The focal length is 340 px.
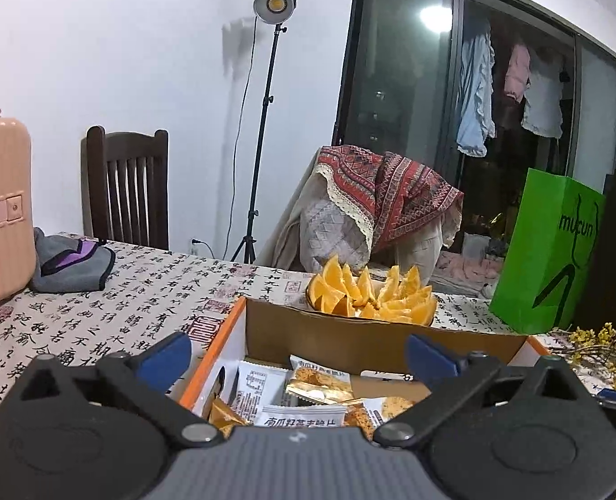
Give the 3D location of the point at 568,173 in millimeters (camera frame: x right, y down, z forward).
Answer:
(1820, -534, 1797)

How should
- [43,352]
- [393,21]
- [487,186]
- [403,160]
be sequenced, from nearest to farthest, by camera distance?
[43,352] → [403,160] → [393,21] → [487,186]

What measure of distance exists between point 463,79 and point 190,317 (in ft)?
8.637

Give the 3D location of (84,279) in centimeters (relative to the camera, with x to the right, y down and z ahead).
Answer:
(-31.0, 4.0, 39.5)

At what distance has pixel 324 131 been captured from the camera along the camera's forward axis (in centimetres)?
172.2

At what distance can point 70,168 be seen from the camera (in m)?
0.596

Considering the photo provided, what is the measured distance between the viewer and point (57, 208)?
57.9cm

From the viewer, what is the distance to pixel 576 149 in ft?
5.615

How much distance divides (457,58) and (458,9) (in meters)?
0.361

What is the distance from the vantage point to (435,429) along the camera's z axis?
6.1 centimetres

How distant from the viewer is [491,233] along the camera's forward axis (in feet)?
10.134

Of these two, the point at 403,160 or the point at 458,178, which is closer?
the point at 403,160

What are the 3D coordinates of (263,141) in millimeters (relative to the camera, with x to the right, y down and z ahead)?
(-218, -529, 1586)

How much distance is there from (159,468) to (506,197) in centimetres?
335.7

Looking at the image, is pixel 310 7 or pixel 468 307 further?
pixel 310 7

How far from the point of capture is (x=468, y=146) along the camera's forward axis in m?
2.231

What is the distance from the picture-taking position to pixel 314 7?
1.497m

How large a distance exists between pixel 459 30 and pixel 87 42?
6.482 feet

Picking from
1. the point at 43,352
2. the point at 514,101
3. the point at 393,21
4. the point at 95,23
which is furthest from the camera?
the point at 514,101

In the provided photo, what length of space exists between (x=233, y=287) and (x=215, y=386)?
0.271m

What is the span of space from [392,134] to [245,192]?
91.8cm

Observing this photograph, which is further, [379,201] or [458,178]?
[458,178]

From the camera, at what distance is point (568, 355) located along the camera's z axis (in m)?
0.400
